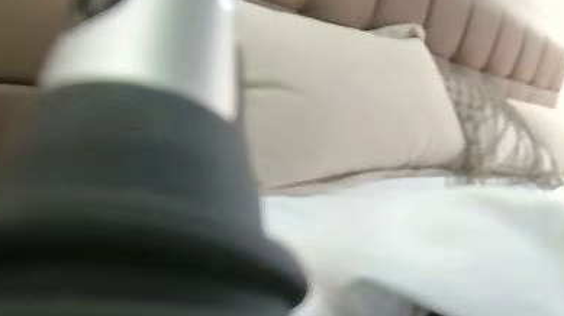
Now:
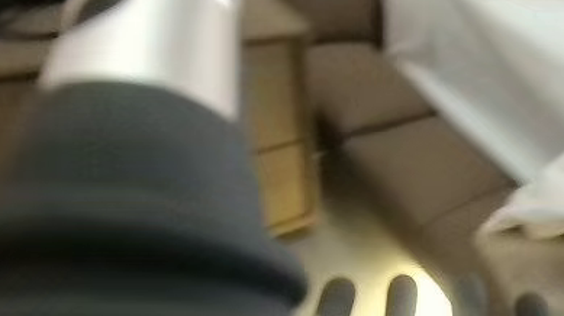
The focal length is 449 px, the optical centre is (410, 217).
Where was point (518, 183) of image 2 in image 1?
out of view
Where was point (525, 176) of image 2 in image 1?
out of view
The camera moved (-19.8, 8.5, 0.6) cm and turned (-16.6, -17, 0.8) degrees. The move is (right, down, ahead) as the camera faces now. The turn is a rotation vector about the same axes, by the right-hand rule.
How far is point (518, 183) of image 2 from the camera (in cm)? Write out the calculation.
In image 1: out of view, so can't triangulate
Depth by eye ≈ 59.9 cm
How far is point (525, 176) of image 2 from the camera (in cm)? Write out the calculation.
In image 1: out of view, so can't triangulate
Depth by eye ≈ 58.5 cm
